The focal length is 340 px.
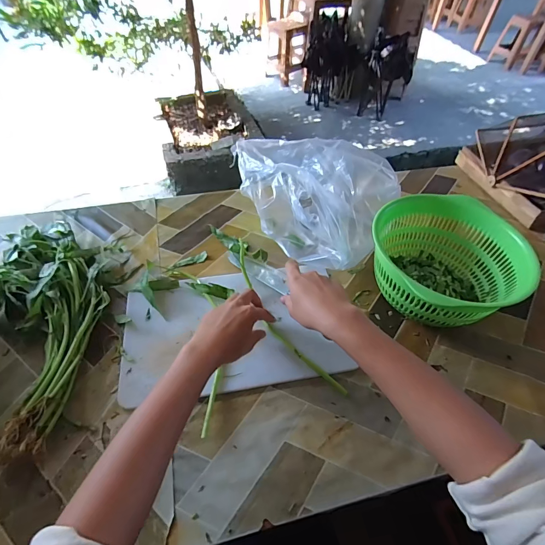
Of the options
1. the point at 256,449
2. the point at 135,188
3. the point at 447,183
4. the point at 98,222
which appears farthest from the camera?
the point at 135,188

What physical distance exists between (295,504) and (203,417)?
0.469ft

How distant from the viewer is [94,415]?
42.3cm

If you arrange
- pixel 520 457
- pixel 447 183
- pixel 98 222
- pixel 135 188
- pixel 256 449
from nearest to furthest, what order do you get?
1. pixel 520 457
2. pixel 256 449
3. pixel 98 222
4. pixel 447 183
5. pixel 135 188

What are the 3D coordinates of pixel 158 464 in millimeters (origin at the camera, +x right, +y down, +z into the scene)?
(-103, 175, 308)

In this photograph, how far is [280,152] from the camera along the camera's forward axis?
61.3 centimetres

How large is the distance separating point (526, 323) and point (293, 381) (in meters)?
0.396

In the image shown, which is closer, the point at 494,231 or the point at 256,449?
the point at 256,449

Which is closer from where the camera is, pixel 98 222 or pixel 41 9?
pixel 98 222

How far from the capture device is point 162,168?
7.858 ft

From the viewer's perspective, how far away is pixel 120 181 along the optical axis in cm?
237.9

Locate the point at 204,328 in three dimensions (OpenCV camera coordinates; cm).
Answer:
(-8.1, 6.6, 40.0)

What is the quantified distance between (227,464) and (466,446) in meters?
0.254

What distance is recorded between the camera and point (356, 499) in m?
0.379

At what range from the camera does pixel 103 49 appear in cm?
198.0

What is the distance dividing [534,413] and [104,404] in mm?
564

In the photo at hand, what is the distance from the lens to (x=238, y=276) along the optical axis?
1.886ft

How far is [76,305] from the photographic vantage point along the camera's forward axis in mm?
491

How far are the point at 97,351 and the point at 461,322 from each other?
0.515m

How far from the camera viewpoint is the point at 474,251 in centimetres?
56.3

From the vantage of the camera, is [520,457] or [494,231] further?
[494,231]

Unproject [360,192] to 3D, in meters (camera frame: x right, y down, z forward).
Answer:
(0.158, -0.144, 0.609)

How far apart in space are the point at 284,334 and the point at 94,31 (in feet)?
7.252
